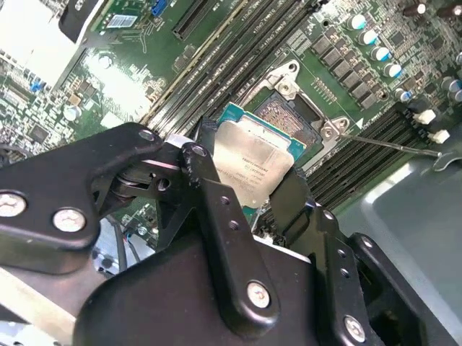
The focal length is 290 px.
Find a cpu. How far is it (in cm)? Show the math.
Location: (253, 169)
Edge pixels: (215, 140), (282, 179)
Apparent size = √((282 − 215)² + (179 − 140)²) = 78 px
Actual size ≈ 4.1 cm
Distance from the camera = focal length × actual size / apparent size = 290 × 4.1 / 78 = 15.2 cm
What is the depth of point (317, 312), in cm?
7.5
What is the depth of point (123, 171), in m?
0.101
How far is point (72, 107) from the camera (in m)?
0.203
